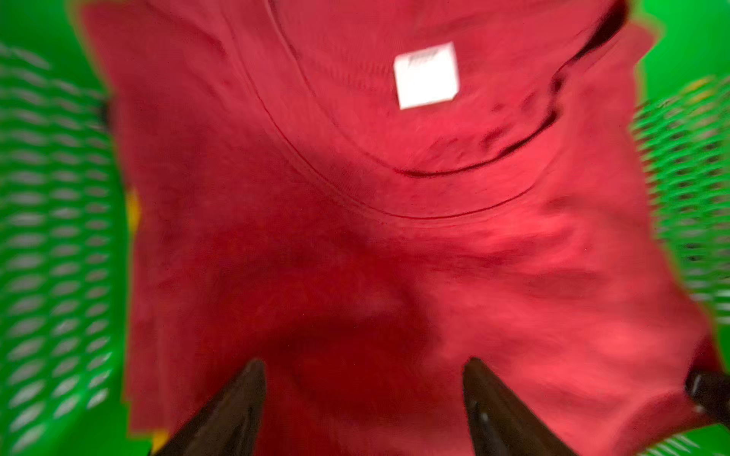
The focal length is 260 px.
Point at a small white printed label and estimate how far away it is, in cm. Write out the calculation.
Pixel: (427, 72)
Endpoints: (395, 82), (457, 70)
Apparent size = sqrt((457 - 395)^2 + (82 - 70)^2) = 63 px
Physical size: about 2.8 cm
Distance from the camera = focal length * physical size / apparent size = 260 * 2.8 / 63 = 11.6 cm
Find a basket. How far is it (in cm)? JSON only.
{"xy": [64, 235], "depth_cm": 10.2}
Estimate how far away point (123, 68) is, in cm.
10.6
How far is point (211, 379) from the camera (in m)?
0.10
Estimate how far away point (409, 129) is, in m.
0.12
